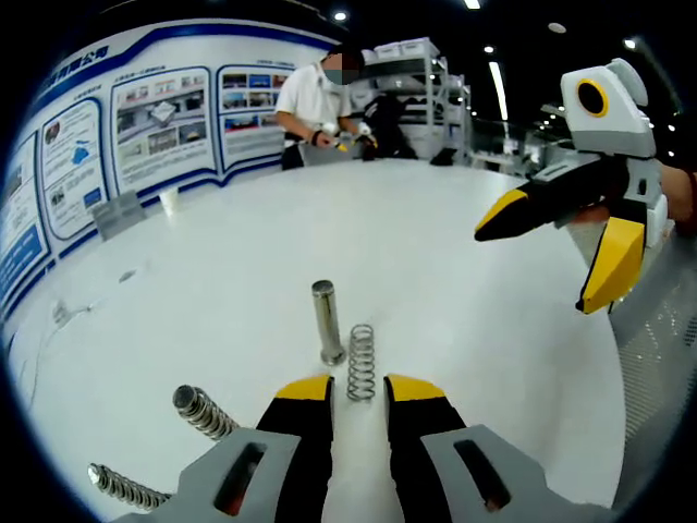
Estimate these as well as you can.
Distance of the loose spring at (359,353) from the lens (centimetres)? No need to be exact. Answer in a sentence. The distance between the lens and the loose spring at (359,353) is 14 cm.
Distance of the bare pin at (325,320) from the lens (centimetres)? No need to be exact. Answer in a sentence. The distance between the lens and the bare pin at (325,320) is 12 cm.
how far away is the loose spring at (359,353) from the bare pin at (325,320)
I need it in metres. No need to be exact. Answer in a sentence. The bare pin at (325,320) and the loose spring at (359,353) sit about 0.04 m from each other.
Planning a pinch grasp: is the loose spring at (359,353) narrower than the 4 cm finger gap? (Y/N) Y
